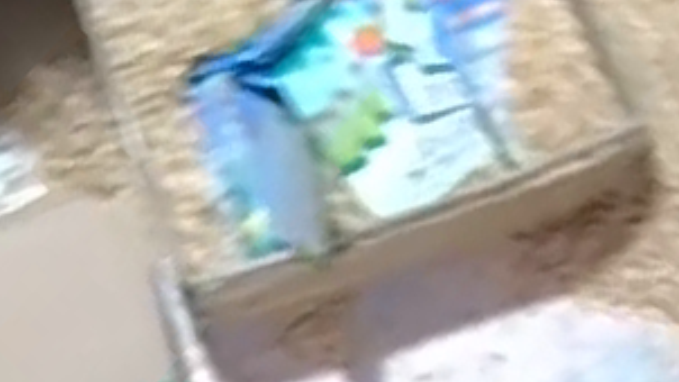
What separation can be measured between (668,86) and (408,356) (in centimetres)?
17.9

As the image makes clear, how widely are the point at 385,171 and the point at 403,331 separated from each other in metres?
0.090

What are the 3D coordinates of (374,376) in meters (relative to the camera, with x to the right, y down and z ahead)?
(0.016, 0.087, 0.688)

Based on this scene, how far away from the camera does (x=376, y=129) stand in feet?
2.127

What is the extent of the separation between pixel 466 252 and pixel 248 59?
0.474 feet

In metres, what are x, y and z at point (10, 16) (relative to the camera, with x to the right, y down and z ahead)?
(-0.166, -0.088, 0.723)

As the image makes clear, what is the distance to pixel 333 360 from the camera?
0.692 meters

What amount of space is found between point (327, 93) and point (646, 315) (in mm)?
188

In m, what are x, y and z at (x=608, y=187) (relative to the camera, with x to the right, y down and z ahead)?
(0.129, -0.002, 0.703)

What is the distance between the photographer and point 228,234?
2.109ft

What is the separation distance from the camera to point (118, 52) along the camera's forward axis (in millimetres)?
655

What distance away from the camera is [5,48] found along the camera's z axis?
0.720 metres

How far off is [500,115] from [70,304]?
0.212 m

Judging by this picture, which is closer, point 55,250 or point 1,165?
point 55,250

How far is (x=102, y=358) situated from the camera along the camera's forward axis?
0.629 metres

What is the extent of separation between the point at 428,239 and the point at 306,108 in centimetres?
9.7

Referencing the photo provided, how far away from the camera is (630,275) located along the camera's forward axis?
694 mm

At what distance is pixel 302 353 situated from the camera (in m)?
0.692

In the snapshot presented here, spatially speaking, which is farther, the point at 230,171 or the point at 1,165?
the point at 1,165

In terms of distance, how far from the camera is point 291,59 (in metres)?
0.647
